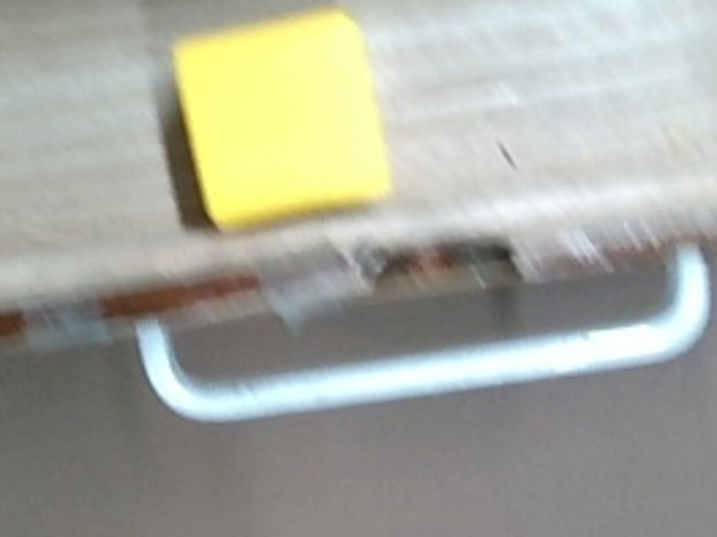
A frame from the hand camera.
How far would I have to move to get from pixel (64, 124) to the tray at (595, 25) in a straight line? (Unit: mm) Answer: About 171 millimetres.
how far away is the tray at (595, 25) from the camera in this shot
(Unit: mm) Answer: About 336 millimetres.
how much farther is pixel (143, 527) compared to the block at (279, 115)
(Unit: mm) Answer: About 178 millimetres.
